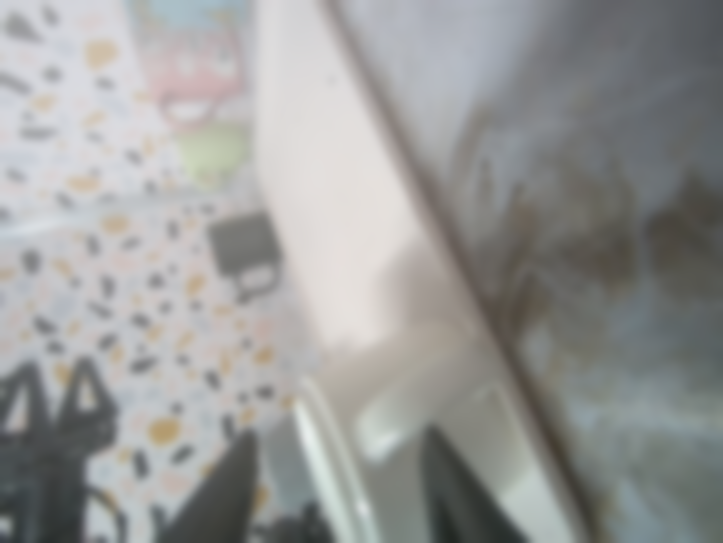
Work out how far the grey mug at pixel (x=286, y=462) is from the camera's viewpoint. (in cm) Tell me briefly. The grey mug at pixel (x=286, y=462) sits about 24.7 centimeters away.
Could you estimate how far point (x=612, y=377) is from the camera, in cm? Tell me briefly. I'd estimate 10.3 centimeters.
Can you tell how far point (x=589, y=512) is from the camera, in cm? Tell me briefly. Approximately 12.2 centimeters.
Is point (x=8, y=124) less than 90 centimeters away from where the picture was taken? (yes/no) yes
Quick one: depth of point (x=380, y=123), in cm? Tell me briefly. It's 15.2 centimeters away.
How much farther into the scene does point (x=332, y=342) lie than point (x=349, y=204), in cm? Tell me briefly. Point (x=332, y=342) is farther by 12.5 centimeters.
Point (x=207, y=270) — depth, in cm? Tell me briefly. It's roughly 79.6 centimeters from the lens.
